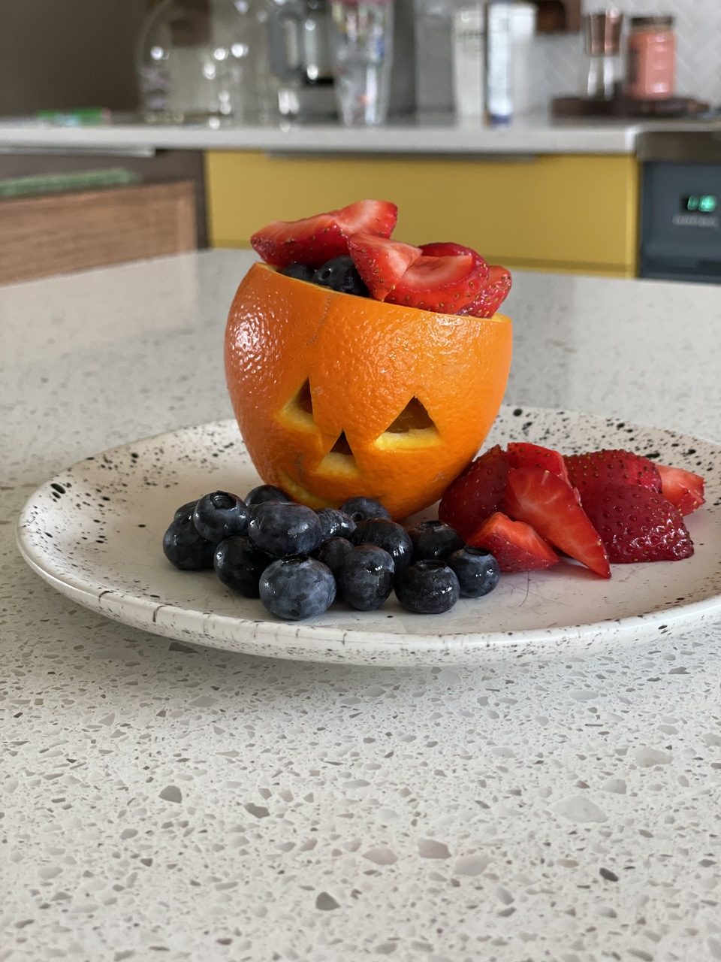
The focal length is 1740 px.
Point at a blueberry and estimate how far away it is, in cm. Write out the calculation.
Location: (297, 588)
Endpoints: (260, 589), (335, 588)
Size in pixels = sqrt((335 - 260)**2 + (589 - 588)**2) = 75 px
Physical size ~ 1.6 cm
Depth = focal length * physical size / size in pixels = 1740 * 1.6 / 75 = 37.1 cm
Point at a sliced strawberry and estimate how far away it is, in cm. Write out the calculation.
Location: (323, 233)
Endpoints: (257, 252), (396, 212)
Size in pixels = sqrt((396 - 257)**2 + (252 - 212)**2) = 145 px
Physical size ~ 3.7 cm
Depth = focal length * physical size / size in pixels = 1740 * 3.7 / 145 = 44.4 cm
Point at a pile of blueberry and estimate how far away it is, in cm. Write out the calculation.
Location: (324, 554)
Endpoints: (165, 534), (497, 577)
Size in pixels = sqrt((497 - 165)**2 + (577 - 534)**2) = 335 px
Physical size ~ 7.4 cm
Depth = focal length * physical size / size in pixels = 1740 * 7.4 / 335 = 38.4 cm
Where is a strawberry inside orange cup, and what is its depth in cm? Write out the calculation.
Location: (363, 360)
Endpoints: (340, 210), (392, 515)
Size in pixels = sqrt((392 - 340)**2 + (515 - 210)**2) = 309 px
Physical size ~ 7.7 cm
Depth = focal length * physical size / size in pixels = 1740 * 7.7 / 309 = 43.4 cm
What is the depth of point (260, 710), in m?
0.367
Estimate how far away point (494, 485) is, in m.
0.429
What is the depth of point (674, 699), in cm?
37.0
